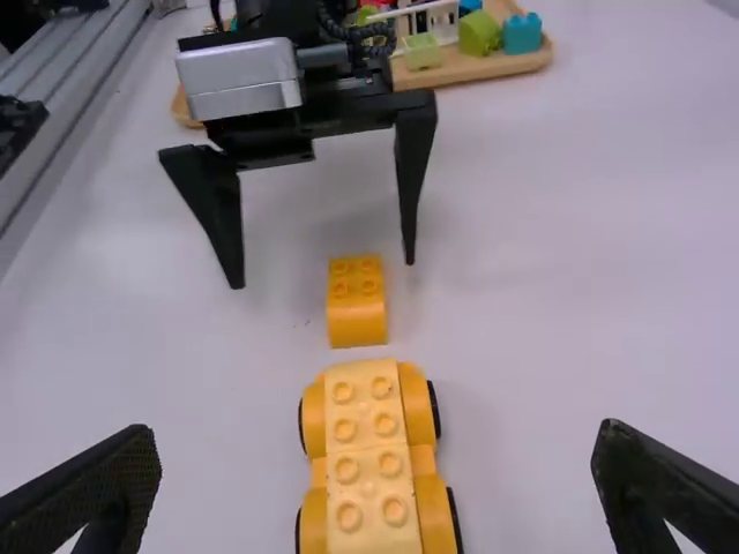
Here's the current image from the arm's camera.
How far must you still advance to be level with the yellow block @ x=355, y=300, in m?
0.144 m

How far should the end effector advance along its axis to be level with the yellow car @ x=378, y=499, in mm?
38 mm

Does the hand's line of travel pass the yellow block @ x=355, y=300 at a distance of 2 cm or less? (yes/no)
no

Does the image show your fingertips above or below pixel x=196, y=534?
above

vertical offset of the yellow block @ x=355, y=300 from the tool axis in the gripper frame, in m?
0.042 m down

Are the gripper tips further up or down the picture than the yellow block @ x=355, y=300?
down

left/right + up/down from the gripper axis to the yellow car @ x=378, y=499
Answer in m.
0.002 m right, then 0.064 m down

